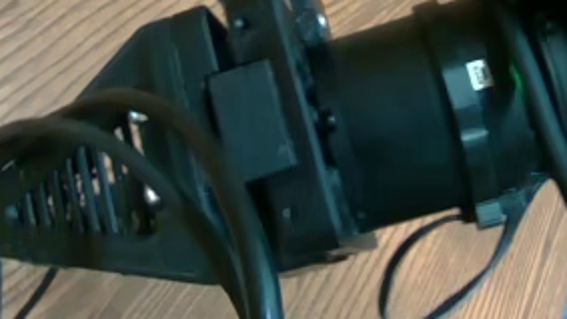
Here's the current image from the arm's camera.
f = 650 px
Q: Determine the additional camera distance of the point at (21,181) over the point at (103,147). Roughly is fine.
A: The point at (21,181) is farther by 28mm.
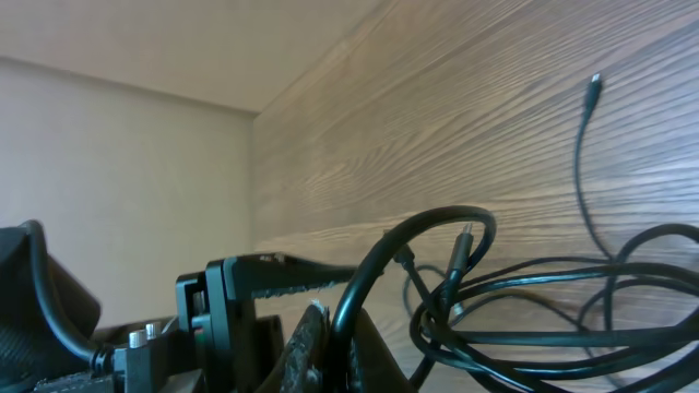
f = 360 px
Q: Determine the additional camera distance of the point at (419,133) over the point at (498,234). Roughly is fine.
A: The point at (419,133) is farther by 112mm.
